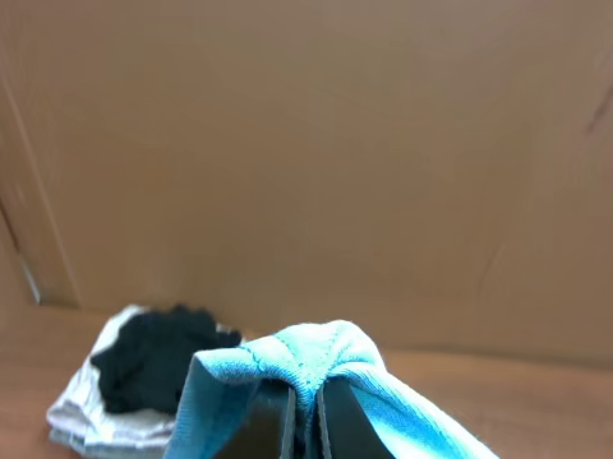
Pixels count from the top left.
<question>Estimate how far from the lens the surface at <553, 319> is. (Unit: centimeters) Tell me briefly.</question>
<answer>Looks like 85.8 centimetres.</answer>
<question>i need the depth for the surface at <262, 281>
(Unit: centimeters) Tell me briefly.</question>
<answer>Estimated at 81.2 centimetres.</answer>
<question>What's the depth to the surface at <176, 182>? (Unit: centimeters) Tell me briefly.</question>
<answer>That's 68.8 centimetres.</answer>
